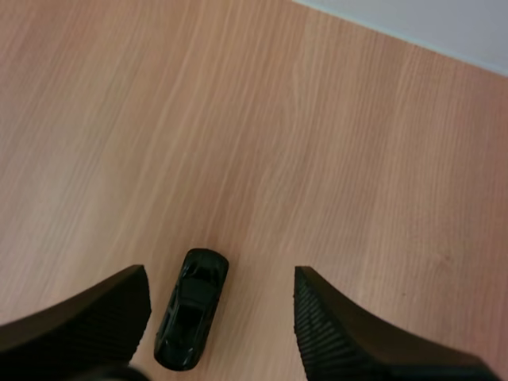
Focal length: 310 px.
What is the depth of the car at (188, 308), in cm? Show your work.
Actual span ~ 2.7 cm
Edges: (168, 302), (213, 317)
Span in the image = sqrt((213 - 168)**2 + (317 - 302)**2) = 47 px
Distance = focal length * actual span / span in the image = 310 * 2.7 / 47 = 17.8 cm
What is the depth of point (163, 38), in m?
0.222
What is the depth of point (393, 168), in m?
0.227
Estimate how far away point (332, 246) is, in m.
0.211
